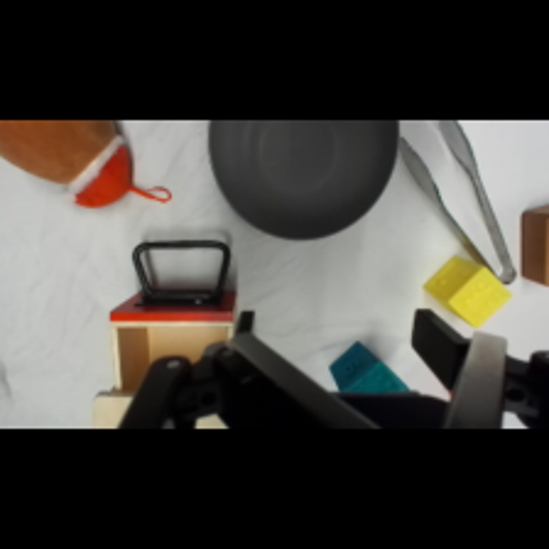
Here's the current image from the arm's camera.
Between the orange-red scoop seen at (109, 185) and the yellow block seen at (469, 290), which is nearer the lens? orange-red scoop
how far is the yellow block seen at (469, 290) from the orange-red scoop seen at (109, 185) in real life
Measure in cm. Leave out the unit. 41
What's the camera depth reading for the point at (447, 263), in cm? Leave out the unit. 39
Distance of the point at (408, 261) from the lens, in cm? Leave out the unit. 38
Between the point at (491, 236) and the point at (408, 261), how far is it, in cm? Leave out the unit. 11
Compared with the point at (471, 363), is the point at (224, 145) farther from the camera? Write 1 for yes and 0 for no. 1
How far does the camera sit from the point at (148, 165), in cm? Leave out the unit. 32
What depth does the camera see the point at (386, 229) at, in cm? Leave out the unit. 37
